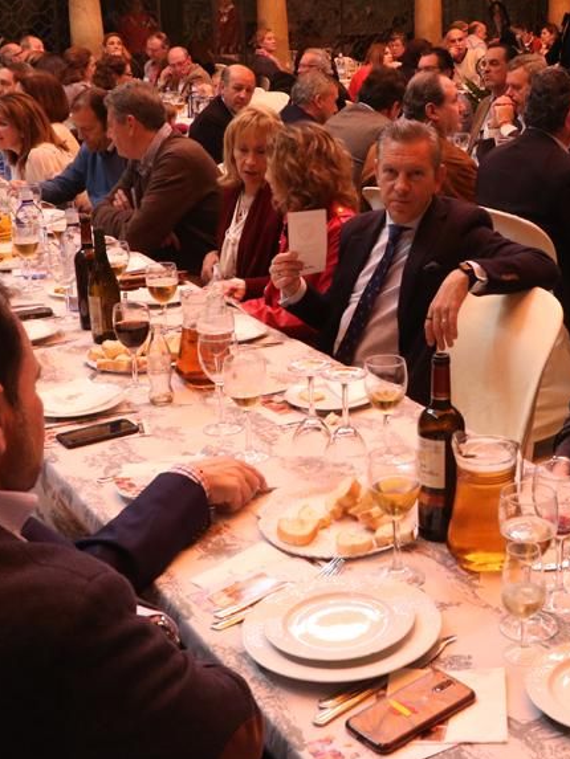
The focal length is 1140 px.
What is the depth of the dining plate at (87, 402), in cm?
272.3
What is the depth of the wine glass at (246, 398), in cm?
246.7
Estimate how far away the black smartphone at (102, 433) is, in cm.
252.5
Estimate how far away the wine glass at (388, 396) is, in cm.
234.3
